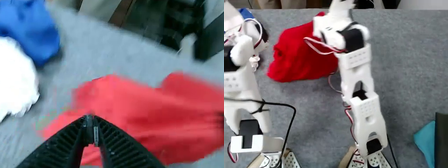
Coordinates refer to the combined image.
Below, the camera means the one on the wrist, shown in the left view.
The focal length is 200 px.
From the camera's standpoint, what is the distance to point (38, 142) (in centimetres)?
33.6

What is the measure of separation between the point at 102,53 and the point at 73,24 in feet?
0.319

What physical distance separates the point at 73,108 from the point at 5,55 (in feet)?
0.508

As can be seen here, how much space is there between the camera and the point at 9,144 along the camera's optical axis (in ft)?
1.061

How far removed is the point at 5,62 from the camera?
34.9 cm

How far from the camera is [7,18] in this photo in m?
0.365

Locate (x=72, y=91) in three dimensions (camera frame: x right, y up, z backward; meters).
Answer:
(-0.078, -0.015, -0.392)

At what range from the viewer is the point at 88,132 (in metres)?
0.122

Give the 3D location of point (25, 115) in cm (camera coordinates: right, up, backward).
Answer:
(-15.3, -5.7, -35.0)

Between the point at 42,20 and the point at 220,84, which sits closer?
the point at 42,20

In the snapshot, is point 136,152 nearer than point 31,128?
Yes

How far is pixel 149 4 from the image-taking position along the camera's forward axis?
4.908 ft

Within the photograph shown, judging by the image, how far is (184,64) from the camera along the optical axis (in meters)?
0.491

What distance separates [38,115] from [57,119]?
0.108 feet

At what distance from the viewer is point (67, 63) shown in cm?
41.5

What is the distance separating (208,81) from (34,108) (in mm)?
395

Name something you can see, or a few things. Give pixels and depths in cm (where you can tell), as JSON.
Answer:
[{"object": "blue shirt", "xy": [22, 23], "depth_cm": 36.7}, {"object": "red shirt", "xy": [154, 110]}]

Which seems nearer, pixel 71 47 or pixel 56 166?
pixel 56 166
